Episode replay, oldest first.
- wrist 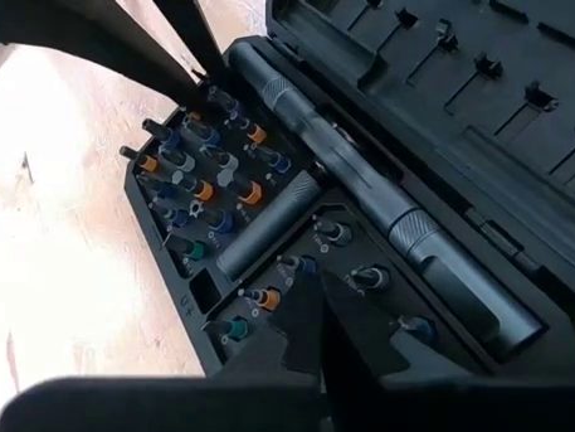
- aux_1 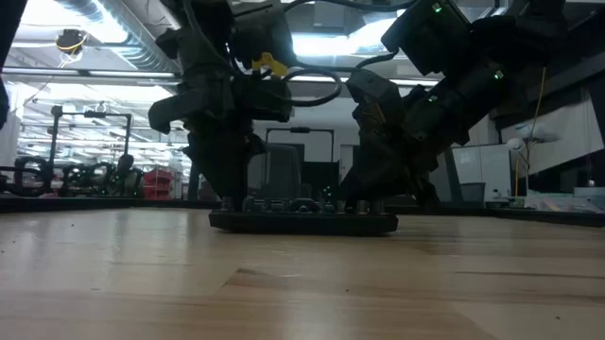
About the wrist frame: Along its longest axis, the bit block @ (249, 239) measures 4.6 cm.
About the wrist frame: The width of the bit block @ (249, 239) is 1.1 cm.
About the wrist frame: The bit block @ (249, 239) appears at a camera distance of 14.4 cm.
